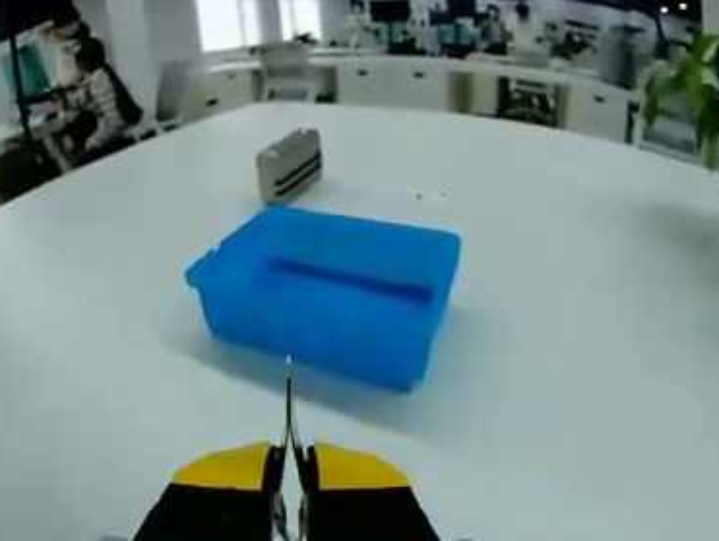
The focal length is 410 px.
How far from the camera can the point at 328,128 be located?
82.0 cm

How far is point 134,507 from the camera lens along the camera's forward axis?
16.5cm

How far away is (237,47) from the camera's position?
496.0 centimetres

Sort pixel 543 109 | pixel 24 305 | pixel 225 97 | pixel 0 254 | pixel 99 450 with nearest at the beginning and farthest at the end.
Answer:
pixel 99 450 → pixel 24 305 → pixel 0 254 → pixel 225 97 → pixel 543 109

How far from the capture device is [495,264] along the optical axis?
14.57 inches

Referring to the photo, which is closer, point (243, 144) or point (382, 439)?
point (382, 439)

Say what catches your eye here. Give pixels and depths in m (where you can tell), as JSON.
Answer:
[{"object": "white table", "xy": [593, 334], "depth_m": 0.284}, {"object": "tweezers", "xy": [287, 419]}, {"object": "blue container", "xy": [326, 291], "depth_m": 0.330}]

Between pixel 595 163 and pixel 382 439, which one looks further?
pixel 595 163

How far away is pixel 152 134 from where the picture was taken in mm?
1976

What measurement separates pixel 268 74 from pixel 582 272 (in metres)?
3.04

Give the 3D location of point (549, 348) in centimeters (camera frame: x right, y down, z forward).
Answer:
(14.1, 5.7, 27.6)

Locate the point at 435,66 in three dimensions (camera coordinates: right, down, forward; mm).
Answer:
(526, -1276, 2364)

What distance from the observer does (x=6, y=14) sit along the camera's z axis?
3.532ft

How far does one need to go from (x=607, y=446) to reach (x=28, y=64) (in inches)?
83.27

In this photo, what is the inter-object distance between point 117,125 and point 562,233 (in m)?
2.31

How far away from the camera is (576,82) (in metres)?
2.04

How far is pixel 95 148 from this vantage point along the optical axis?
74.31 inches

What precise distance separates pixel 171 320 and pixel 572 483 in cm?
30.2
